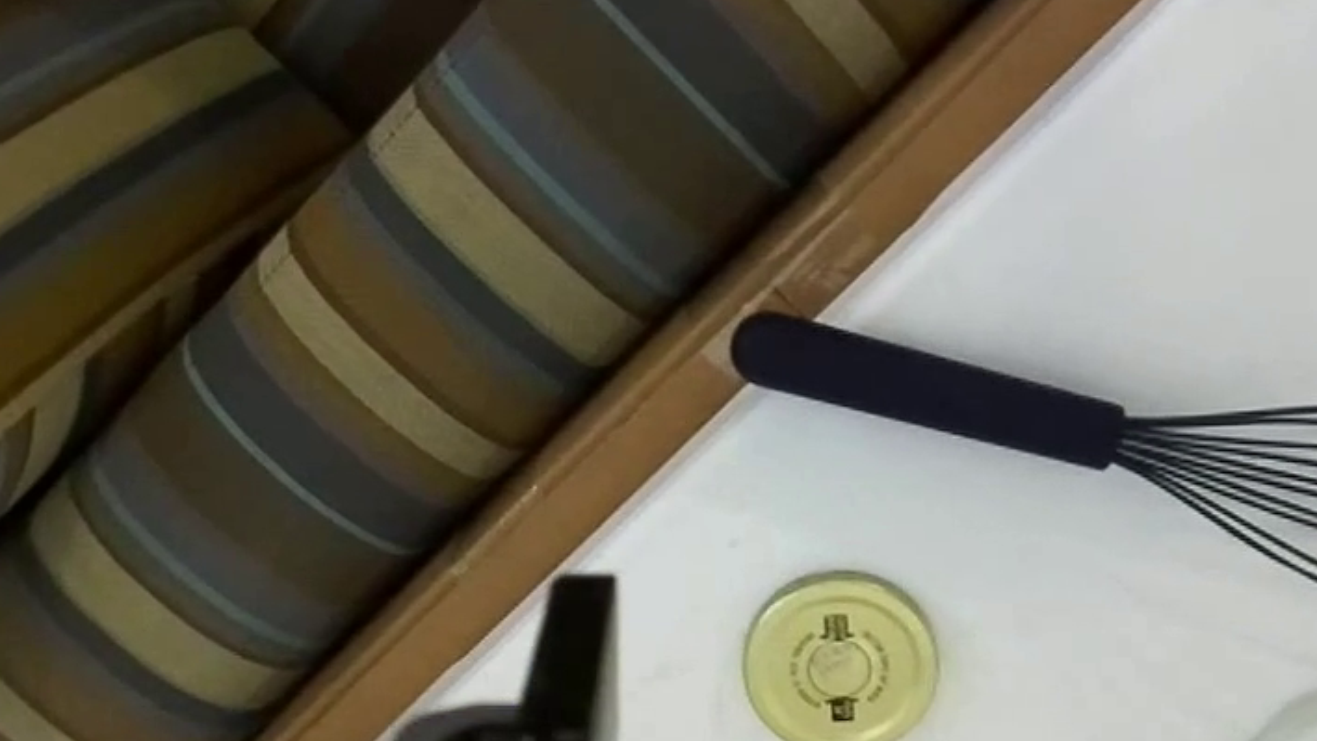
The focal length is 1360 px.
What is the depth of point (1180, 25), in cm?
40.7
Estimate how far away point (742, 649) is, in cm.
47.3
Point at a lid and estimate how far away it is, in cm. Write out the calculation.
Pixel: (840, 643)
Edge pixels: (745, 663), (937, 663)
Size in pixels = 937 - 745 = 192 px
Physical size ≈ 6.5 cm
Distance = focal length × physical size / size in pixels = 1360 × 6.5 / 192 = 46.0 cm
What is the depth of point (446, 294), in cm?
48.1
